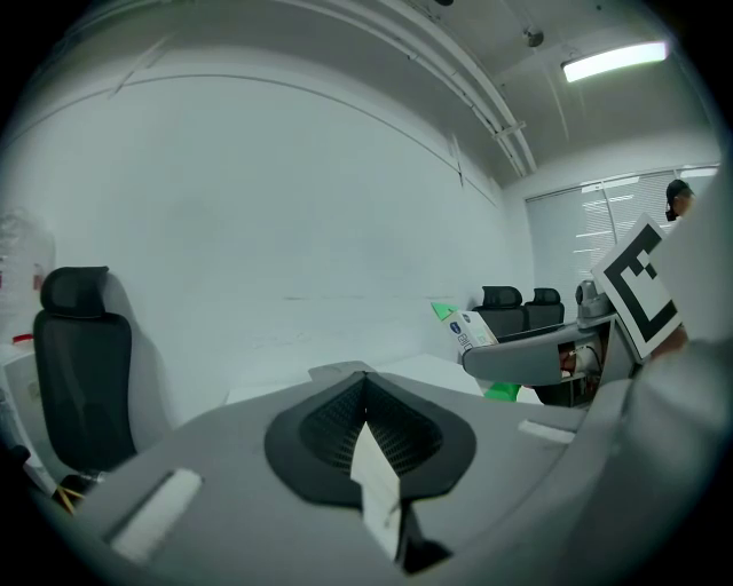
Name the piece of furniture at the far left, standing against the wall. A black office chair
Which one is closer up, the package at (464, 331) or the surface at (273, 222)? That's the package at (464, 331).
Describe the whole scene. A wide fisheye view shows a room with a large plain white wall, black office chairs and pipes running along the ceiling. Grey gripper parts fill the foreground, and a black-and-white marker board is on the right. A person in a dark cap is partly visible near the window blinds.
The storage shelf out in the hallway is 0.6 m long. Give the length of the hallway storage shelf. 0.6 m
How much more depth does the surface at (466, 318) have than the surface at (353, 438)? The surface at (466, 318) is farther by 6.9 cm.
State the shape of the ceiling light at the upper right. The ceiling light is a long, narrow rectangle.
